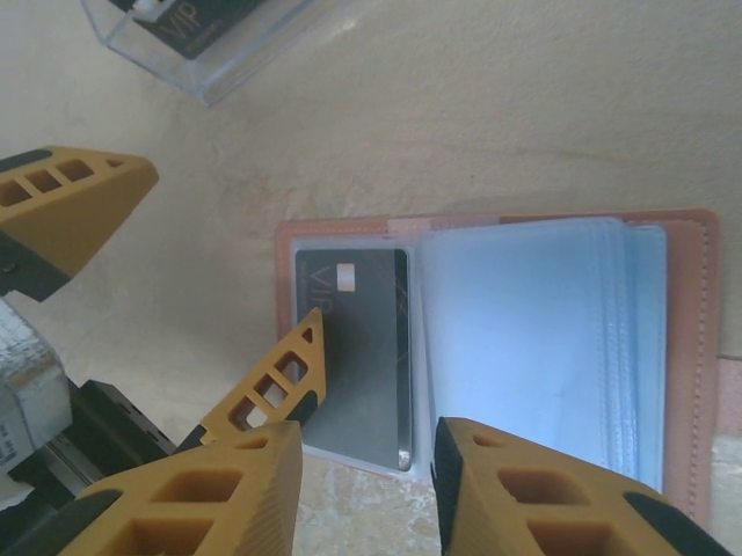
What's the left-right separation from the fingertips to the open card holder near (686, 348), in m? 0.089 m right.
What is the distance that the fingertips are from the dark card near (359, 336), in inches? 3.5 in.
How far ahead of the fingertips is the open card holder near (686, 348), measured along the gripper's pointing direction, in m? 0.038 m.
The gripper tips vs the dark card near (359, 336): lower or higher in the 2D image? Lower.
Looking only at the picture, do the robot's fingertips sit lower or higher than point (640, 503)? Higher.
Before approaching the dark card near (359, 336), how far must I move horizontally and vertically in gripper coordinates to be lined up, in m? 0.005 m left; 0.031 m down.
